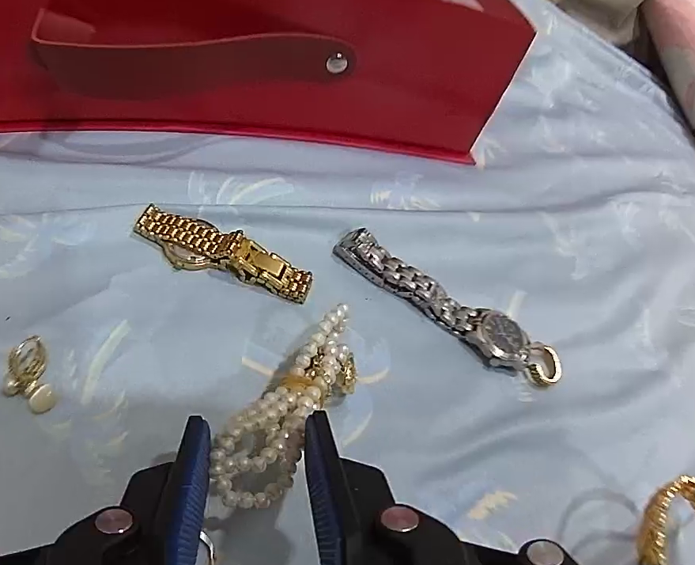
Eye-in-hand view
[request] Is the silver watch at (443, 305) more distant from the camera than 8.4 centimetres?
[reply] yes
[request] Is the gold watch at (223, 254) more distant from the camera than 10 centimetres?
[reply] yes
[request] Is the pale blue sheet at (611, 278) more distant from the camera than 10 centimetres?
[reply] yes
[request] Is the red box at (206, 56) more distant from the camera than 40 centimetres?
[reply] no
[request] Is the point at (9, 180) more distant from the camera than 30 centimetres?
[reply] no
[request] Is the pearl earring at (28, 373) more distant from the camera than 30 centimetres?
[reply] no
